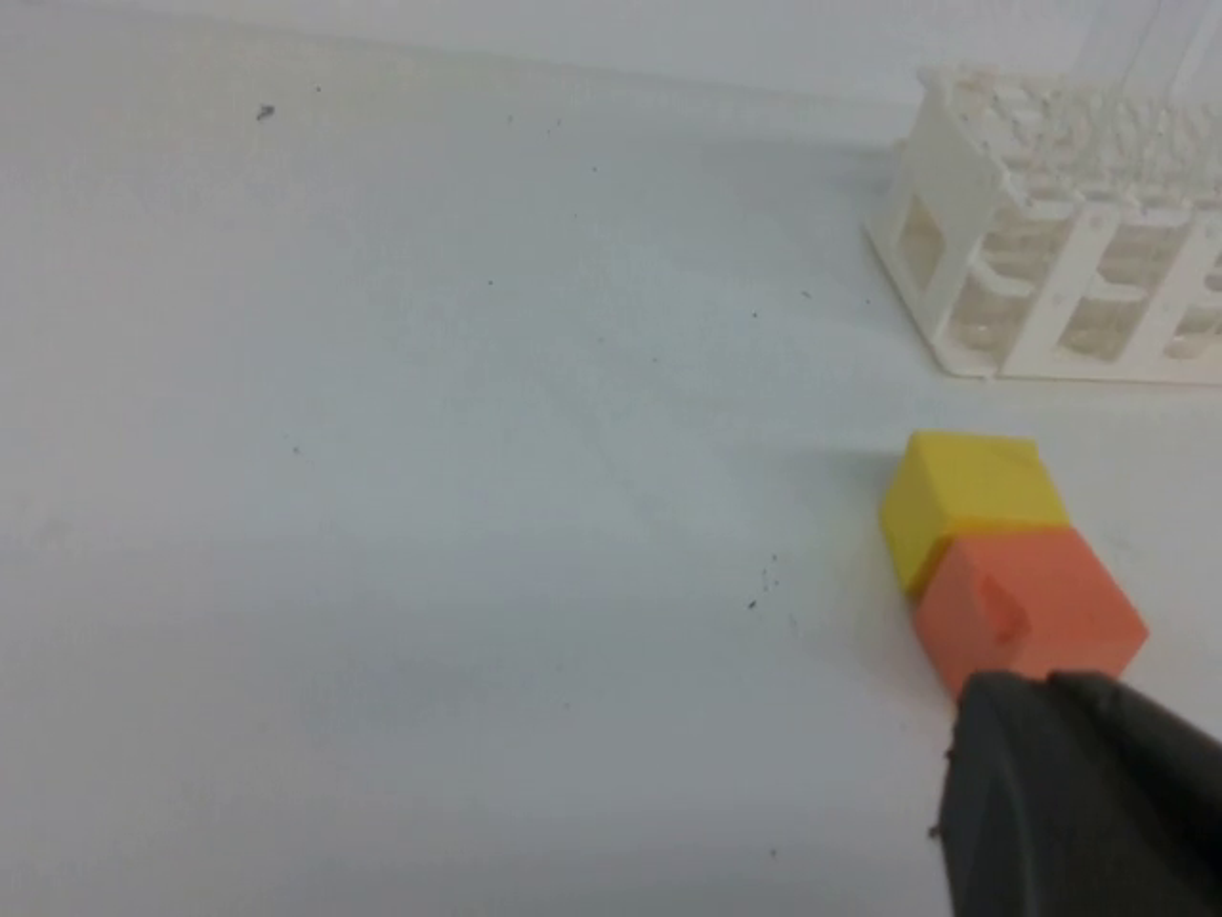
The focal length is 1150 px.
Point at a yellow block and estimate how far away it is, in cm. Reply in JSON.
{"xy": [961, 482], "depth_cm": 30.1}
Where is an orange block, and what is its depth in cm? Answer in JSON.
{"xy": [1024, 602], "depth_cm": 26.8}
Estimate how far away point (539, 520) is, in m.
0.313
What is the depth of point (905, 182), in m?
0.442
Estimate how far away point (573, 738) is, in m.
0.258
